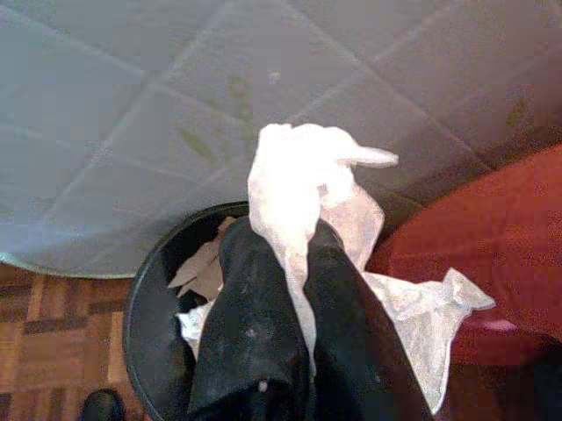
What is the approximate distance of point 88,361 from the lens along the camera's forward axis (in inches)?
26.45

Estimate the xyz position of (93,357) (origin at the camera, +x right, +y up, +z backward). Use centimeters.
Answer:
(-35.8, -28.5, -67.3)

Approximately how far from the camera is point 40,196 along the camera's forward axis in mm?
331

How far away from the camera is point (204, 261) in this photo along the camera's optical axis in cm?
49.1

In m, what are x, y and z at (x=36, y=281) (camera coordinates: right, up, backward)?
(-0.507, -0.152, -0.731)

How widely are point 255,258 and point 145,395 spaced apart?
1.490 feet

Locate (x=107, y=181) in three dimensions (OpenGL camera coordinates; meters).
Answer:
(-0.155, 0.024, -0.314)

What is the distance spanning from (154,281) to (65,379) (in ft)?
1.308

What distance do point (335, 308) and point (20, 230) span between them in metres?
0.464

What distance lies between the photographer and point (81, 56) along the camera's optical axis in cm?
19.5

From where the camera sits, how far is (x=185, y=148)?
0.939ft

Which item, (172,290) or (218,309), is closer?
(218,309)

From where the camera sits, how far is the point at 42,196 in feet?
1.080

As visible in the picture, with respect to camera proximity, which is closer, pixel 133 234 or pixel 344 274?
pixel 344 274

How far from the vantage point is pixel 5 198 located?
1.075 ft

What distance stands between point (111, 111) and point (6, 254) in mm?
399

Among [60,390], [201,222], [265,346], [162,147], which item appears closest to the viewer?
[265,346]

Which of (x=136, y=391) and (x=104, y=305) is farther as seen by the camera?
(x=104, y=305)

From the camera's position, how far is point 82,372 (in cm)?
66.8

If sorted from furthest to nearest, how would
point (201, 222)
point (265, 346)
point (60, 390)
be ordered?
point (60, 390) → point (201, 222) → point (265, 346)

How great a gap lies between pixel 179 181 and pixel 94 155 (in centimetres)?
7.6

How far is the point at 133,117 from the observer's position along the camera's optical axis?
0.803ft

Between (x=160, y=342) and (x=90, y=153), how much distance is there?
0.323 m
